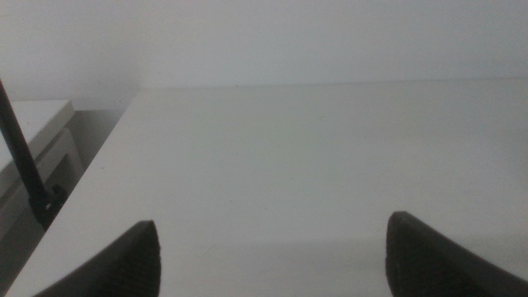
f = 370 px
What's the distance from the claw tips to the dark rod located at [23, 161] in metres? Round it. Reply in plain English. Distance from the fingertips to the dark rod located at [23, 161]: 0.39 m.
